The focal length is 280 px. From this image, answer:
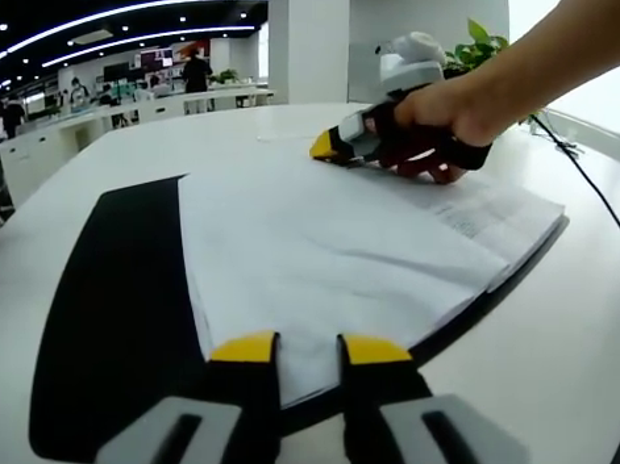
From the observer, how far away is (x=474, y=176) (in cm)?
29.5

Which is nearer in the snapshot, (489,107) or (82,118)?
(489,107)

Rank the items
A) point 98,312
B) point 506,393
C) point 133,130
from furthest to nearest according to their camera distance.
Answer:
point 133,130 > point 98,312 > point 506,393

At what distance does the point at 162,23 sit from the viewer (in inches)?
170.92

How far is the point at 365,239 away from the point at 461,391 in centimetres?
12.1

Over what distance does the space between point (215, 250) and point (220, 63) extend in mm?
7166

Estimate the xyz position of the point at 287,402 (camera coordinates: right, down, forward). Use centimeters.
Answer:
(-0.9, 7.0, 9.8)

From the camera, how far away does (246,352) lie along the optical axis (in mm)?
95

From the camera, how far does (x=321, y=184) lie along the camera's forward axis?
274 mm

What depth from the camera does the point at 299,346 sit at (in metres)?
0.122

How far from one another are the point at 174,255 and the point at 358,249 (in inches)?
5.12

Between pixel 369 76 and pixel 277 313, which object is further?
pixel 369 76

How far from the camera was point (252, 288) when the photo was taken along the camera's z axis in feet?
0.510

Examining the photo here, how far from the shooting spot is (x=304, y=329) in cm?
13.1

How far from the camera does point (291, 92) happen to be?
2574 millimetres

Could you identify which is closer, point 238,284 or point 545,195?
point 238,284

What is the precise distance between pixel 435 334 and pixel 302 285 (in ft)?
0.258

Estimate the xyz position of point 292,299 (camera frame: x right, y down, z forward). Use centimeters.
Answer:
(-0.9, 3.7, 14.8)

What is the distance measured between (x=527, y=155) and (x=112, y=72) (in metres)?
6.157

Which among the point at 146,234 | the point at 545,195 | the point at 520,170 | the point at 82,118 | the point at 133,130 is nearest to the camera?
the point at 146,234

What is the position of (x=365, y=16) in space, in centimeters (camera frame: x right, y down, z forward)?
(78.7, -299.8, 295.3)

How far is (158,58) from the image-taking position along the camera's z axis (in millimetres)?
3625

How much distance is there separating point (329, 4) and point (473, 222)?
3128 mm
